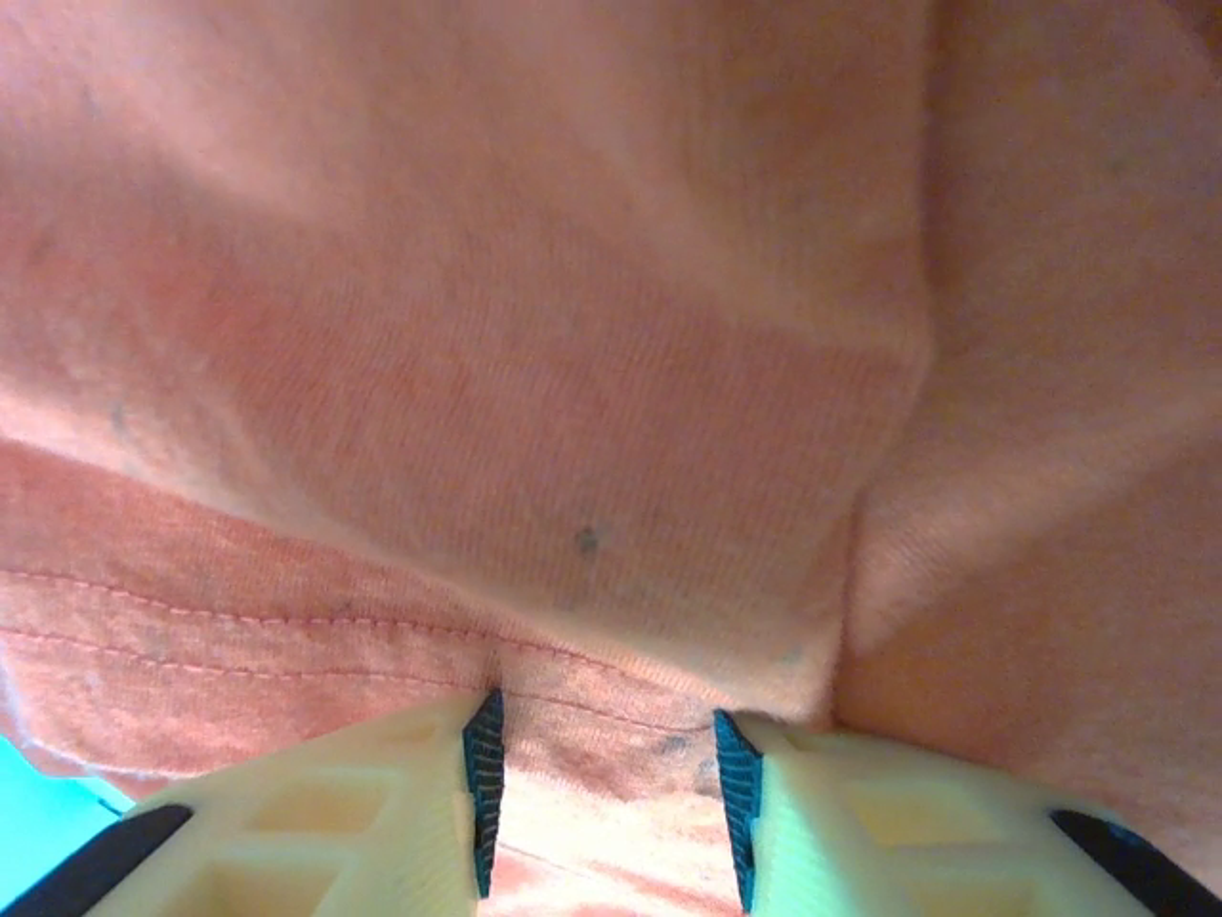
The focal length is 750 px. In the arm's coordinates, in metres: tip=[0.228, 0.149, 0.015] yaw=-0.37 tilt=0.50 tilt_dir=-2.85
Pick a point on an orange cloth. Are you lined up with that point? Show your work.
Orange cloth: pixel (298, 344)
Where the gripper would land: (618, 726)
Gap right in the image ≈ -0.039 m
Gap up in the image ≈ 0.043 m
Image right, in the arm's axes = (cos(yaw), sin(yaw)) = (cos(-0.37), sin(-0.37)) = (0.932, -0.362)
Image up, in the arm's axes = (-sin(yaw), cos(yaw)) = (0.362, 0.932)
Move = gap right * image right + gap up * image up = -0.039 * (0.932, -0.362) + 0.043 * (0.362, 0.932) = (-0.021, 0.054) m
Goal = tip + move = (0.228, 0.149) + (-0.021, 0.054) = (0.207, 0.203) m
Length of the move = sqrt((-0.021)^2 + 0.054^2) = 0.058 m
Lined up (within 0.02 m)? 0.058 >= 0.02, so no
